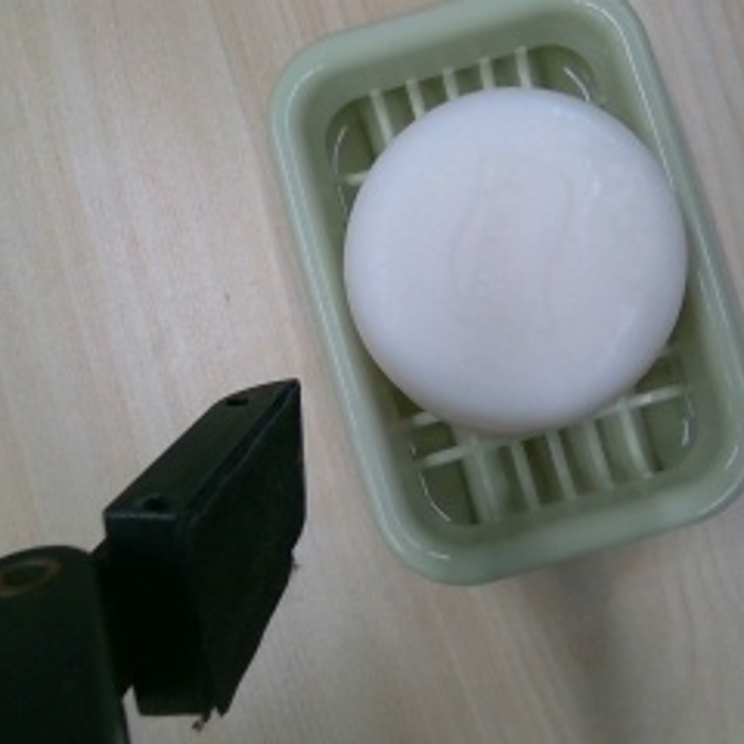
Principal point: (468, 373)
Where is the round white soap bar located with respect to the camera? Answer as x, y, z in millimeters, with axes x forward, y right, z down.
(122, 8, -21)
